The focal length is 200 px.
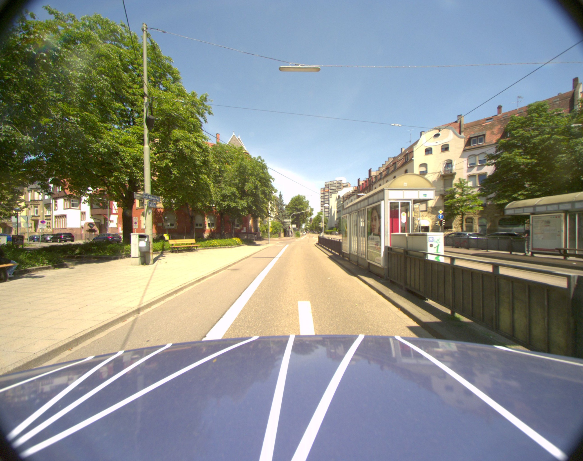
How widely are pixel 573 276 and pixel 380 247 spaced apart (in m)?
7.65

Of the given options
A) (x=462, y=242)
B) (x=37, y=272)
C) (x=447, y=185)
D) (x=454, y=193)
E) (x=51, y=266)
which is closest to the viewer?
(x=37, y=272)

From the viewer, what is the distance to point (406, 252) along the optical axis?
4.69 m

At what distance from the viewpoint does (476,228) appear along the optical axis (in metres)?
33.8

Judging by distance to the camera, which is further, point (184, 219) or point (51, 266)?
point (184, 219)

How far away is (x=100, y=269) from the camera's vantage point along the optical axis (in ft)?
26.9

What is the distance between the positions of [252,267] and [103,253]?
27.5ft

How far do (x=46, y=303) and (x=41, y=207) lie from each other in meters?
64.9

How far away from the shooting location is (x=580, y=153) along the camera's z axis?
14.5 meters

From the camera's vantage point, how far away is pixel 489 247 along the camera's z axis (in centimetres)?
1287

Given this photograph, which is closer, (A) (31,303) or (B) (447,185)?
(A) (31,303)

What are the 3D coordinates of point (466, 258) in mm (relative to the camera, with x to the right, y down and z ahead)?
(10082, 1472, 11868)

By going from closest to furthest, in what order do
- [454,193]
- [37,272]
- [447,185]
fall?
[37,272]
[454,193]
[447,185]

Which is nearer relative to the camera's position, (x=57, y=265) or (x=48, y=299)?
(x=48, y=299)

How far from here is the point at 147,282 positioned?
6461mm

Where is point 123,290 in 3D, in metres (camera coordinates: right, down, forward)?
(-4.59, 1.57, 5.55)

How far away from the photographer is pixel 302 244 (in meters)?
27.4

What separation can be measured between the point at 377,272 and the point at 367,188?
64518 mm

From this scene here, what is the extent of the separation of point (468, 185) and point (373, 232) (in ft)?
130

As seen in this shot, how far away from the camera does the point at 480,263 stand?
1008 cm

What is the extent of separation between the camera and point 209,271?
846 centimetres

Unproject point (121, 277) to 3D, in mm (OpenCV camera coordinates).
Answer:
(-5749, 1511, 6888)

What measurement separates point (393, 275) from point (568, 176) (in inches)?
844
